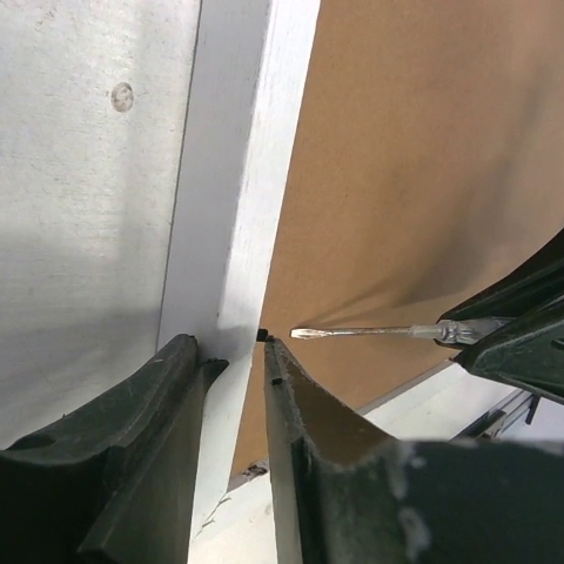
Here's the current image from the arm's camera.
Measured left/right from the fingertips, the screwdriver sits 3.5 inches to the right.
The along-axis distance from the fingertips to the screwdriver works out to 1.6 inches.
